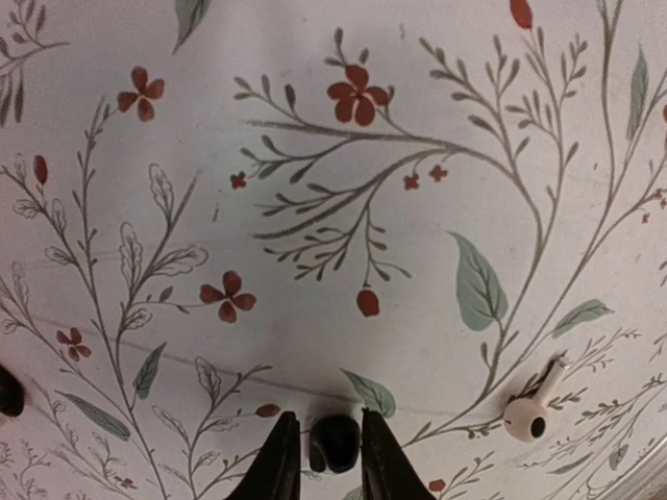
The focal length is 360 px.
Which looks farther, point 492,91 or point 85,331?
point 85,331

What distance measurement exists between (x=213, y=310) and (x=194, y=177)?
0.116 ft

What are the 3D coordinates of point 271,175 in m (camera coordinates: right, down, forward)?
(-0.013, -0.015, 0.077)

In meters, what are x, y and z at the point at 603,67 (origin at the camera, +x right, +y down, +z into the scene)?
(0.073, -0.047, 0.067)

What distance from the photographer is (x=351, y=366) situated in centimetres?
9.7

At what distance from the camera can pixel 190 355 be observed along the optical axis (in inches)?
3.74

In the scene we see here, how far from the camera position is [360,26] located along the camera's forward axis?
0.217 feet

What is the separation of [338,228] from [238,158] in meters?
0.028

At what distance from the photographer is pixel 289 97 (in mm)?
71

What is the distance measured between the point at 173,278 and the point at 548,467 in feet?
0.593

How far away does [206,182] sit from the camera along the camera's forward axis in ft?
0.254

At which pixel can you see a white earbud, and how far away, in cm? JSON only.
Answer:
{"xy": [526, 414], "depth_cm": 9.4}

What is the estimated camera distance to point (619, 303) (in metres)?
0.093

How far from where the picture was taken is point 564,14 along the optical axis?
63mm

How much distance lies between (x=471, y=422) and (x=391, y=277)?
0.068 meters

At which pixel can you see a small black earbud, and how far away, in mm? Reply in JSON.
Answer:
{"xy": [336, 443], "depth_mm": 96}

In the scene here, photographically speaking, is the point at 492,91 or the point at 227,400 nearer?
the point at 492,91

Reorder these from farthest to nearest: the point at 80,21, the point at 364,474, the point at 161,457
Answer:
the point at 161,457 → the point at 364,474 → the point at 80,21

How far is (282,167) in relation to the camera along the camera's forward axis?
77mm
